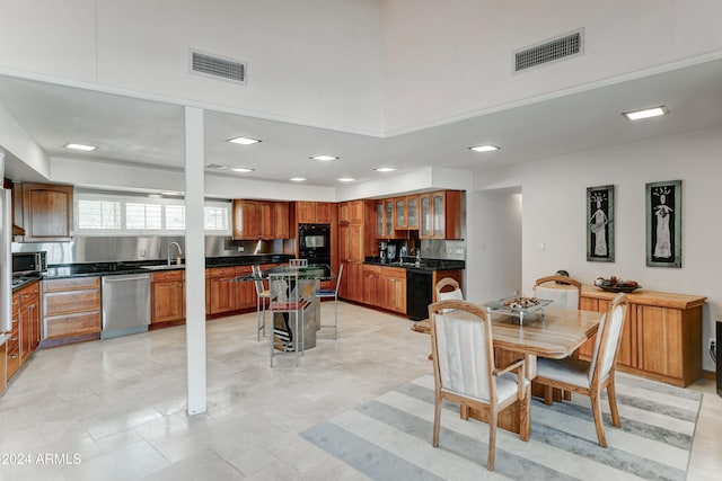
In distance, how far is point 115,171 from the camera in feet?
18.3

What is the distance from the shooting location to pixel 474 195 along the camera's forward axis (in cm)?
646

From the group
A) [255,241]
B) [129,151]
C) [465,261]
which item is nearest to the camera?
[129,151]

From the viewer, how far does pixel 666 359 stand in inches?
143

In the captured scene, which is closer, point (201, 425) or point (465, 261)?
point (201, 425)

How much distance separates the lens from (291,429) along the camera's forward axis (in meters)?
2.83

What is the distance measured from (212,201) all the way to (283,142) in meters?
3.62

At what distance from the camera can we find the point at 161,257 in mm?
6578

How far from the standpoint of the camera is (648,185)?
4223mm

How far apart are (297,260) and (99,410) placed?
3891mm

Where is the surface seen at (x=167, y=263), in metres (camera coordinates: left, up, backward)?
(3.24, -0.38, -6.56)

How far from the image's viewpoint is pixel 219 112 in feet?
10.5

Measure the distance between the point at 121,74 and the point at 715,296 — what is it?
5.50 meters

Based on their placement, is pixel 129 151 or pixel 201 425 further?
pixel 129 151

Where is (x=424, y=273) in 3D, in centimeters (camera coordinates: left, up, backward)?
(-100, -51, -614)

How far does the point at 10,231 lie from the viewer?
11.3ft

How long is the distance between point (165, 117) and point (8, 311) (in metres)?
2.11

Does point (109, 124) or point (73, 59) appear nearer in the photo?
point (73, 59)

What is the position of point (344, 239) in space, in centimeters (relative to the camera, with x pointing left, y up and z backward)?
(33, 2, -795)

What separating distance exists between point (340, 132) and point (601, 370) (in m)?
2.89

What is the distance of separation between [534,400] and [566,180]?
117 inches

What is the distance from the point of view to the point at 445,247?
22.8ft

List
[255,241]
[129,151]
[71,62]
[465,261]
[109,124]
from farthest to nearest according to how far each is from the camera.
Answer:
[255,241] → [465,261] → [129,151] → [109,124] → [71,62]
